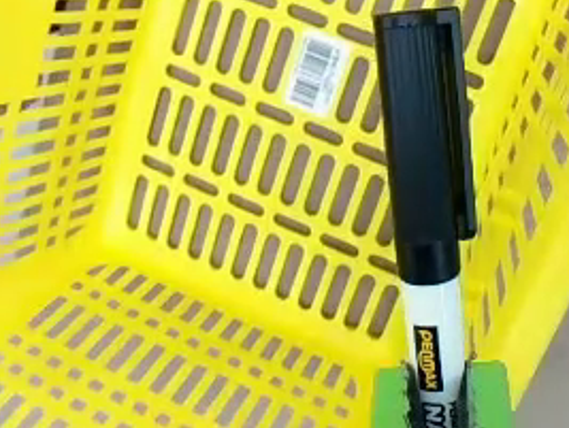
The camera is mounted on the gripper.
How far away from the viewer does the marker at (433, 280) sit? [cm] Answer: Depth: 13.5 cm.
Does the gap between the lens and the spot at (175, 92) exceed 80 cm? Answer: No
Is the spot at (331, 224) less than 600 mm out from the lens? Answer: Yes
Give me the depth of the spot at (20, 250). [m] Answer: Estimated at 0.386 m.
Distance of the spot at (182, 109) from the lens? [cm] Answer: Maybe 41.6 cm.
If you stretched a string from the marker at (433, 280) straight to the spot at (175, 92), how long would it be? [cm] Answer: Somewhere around 29.7 cm.
